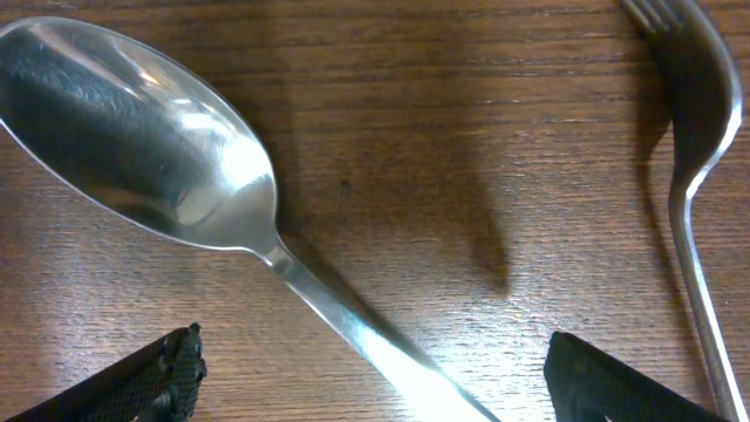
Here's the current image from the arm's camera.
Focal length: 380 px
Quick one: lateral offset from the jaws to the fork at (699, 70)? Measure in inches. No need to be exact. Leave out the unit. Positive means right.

+3

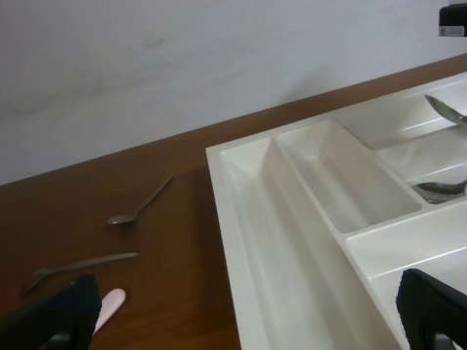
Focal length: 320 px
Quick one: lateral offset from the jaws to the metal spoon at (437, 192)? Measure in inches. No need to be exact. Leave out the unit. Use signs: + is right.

+8

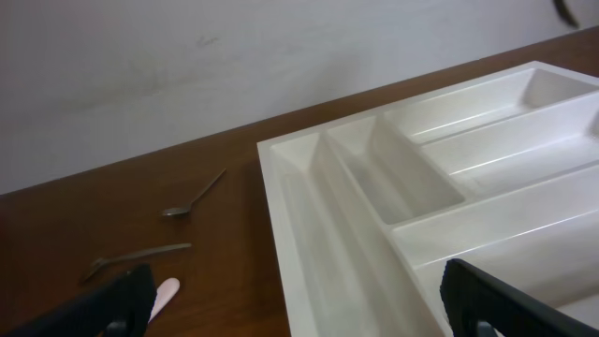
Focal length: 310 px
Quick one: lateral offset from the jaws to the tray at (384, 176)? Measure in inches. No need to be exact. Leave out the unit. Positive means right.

+4

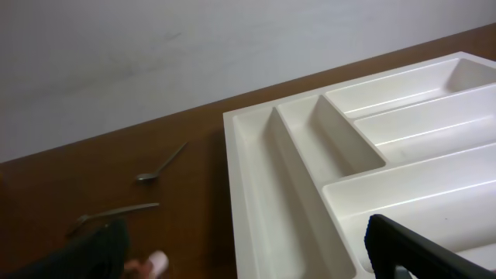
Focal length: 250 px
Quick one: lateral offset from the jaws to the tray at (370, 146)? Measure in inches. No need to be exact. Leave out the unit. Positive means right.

+6

